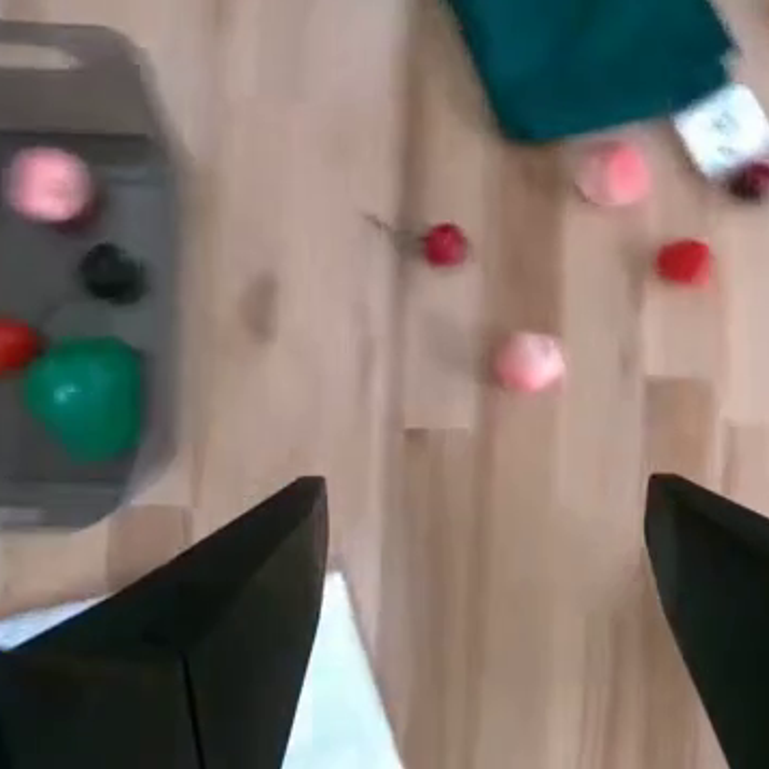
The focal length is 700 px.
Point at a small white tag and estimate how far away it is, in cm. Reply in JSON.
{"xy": [724, 128], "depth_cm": 36.7}
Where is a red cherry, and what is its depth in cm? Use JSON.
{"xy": [1, 341], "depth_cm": 31.7}
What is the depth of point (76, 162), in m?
0.322
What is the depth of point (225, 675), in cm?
6.7
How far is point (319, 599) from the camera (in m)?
0.100
